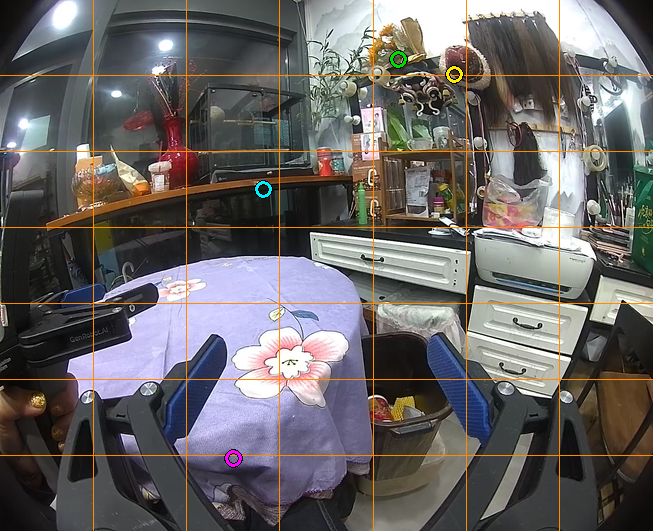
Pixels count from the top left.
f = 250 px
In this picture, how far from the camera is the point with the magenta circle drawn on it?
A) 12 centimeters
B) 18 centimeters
B
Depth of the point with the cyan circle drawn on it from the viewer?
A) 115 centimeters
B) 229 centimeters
A
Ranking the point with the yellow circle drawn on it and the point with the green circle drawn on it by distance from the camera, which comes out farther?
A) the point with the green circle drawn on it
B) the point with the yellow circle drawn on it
A
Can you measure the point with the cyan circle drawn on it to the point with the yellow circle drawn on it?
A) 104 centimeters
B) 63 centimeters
A
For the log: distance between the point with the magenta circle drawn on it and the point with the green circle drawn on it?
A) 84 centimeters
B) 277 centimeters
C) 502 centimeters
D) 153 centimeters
D
